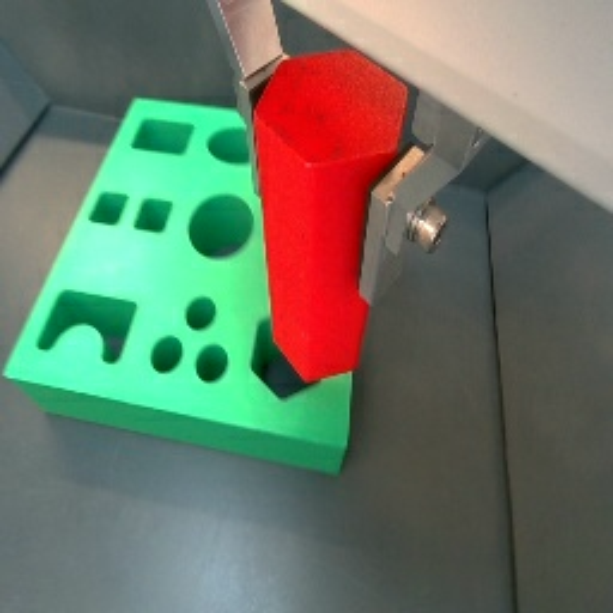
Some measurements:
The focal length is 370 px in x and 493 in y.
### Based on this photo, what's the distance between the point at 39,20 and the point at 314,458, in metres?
Roughly 0.421 m in a straight line.

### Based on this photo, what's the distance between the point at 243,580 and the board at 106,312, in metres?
Roughly 0.177 m in a straight line.

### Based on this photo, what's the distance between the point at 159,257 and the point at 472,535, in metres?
Roughly 0.272 m in a straight line.

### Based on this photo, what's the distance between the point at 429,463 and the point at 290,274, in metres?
Roughly 0.187 m in a straight line.

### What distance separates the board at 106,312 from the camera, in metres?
Close to 0.286 m.

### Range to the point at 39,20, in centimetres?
Estimated at 37.6 cm.

